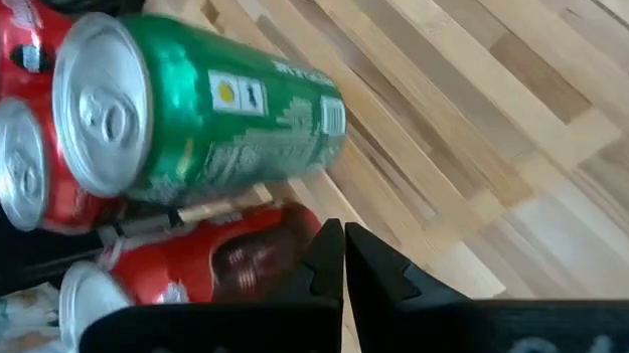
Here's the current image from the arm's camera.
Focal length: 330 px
[request] Which one is closer up, the surface at (379, 256) or the surface at (64, 199)? Answer in a sentence.
[reply] The surface at (379, 256) is closer.
[request] How far away from the viewer does the surface at (615, 205) sit? Tell me briefly.
[reply] Approximately 138 mm.
[request] From the surface at (563, 181), how far is the surface at (615, 205)? Answer in a sentence.
[reply] My estimate is 21 mm.
[request] Compute the depth of the surface at (366, 212) in camera coordinates. Answer in a sentence.
[reply] I'd estimate 198 mm.
[request] Let me check the distance from the surface at (366, 212) to the surface at (353, 296). Answer in a sentence.
[reply] They're about 113 mm apart.
[request] Is the distance from the camera to the surface at (563, 181) smaller than the distance from the camera to the surface at (302, 53)?
[reply] yes
